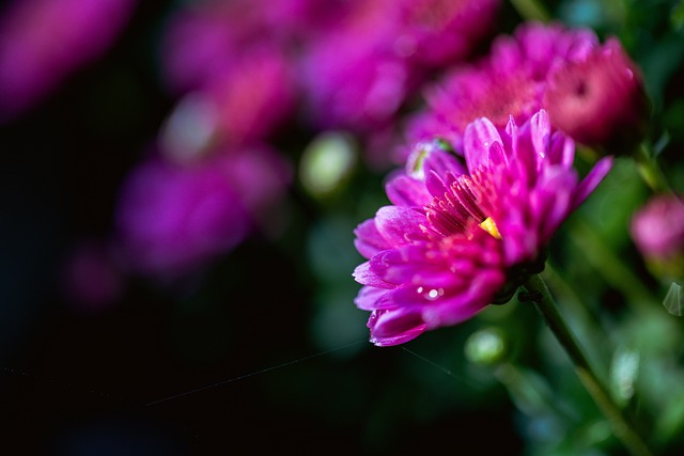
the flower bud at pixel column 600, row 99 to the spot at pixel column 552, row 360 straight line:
10.8cm
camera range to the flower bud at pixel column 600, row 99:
24.1cm
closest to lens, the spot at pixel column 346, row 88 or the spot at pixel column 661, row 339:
the spot at pixel column 661, row 339
